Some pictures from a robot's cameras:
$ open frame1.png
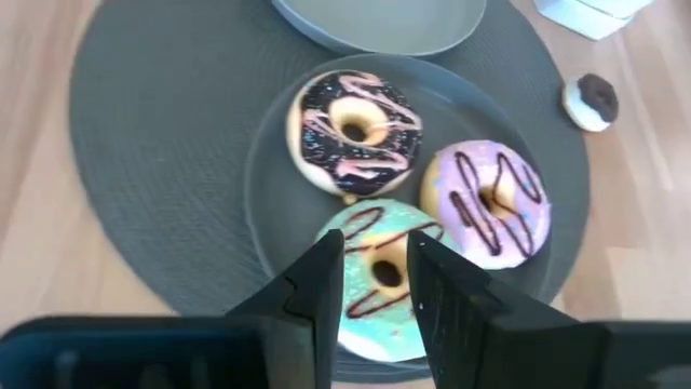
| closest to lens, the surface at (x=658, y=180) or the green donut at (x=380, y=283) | green donut at (x=380, y=283) |
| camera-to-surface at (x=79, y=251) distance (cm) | 17.9 |
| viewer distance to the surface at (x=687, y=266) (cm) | 27.6 |
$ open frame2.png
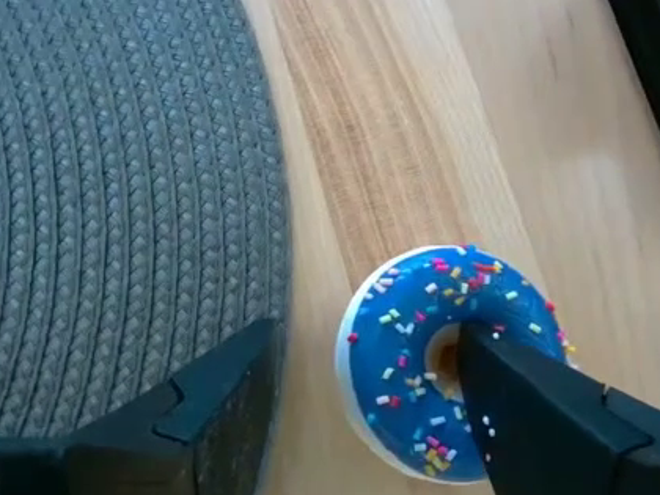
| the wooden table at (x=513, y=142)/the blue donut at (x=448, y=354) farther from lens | wooden table |
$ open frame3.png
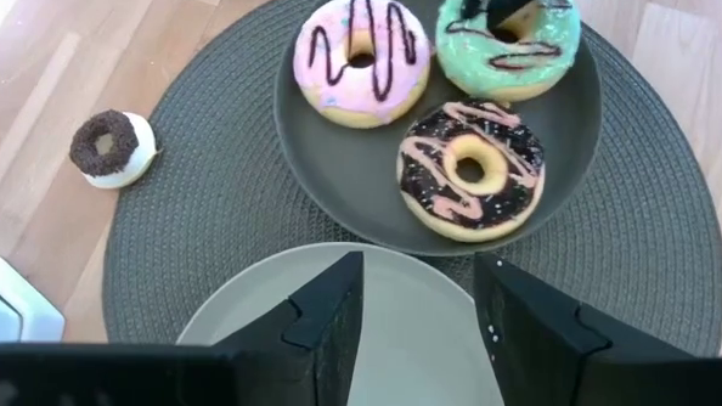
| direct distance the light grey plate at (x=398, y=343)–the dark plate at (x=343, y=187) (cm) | 9.5 |
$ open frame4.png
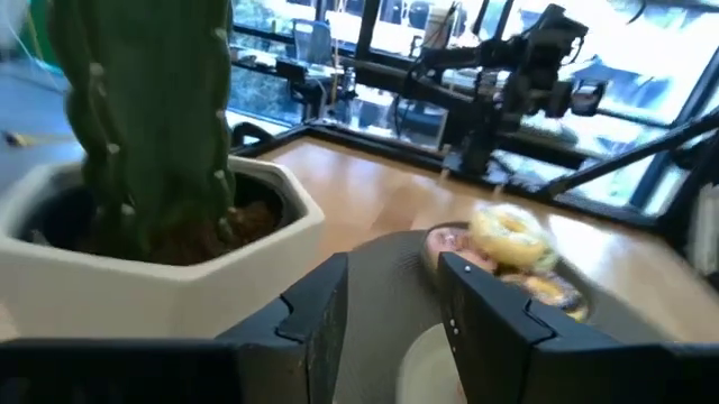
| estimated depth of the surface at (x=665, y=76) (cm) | 170.1 |
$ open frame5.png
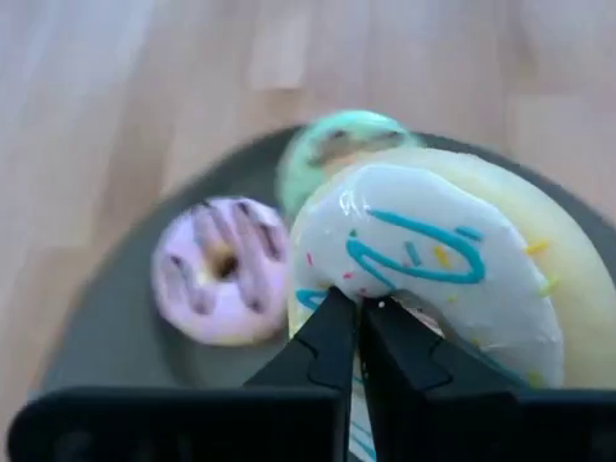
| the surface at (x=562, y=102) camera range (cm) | 26.0 |
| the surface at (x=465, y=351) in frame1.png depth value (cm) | 6.6 |
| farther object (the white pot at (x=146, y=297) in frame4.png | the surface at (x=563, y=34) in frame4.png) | surface at (x=563, y=34) in frame4.png |
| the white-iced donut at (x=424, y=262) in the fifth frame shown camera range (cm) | 8.8 |
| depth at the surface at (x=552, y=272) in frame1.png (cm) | 24.1 |
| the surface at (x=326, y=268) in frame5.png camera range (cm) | 10.2 |
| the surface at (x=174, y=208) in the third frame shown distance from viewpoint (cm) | 24.6 |
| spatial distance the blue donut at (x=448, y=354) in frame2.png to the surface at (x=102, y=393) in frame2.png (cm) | 6.9 |
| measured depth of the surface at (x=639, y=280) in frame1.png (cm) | 26.0 |
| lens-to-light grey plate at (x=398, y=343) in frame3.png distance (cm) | 22.1 |
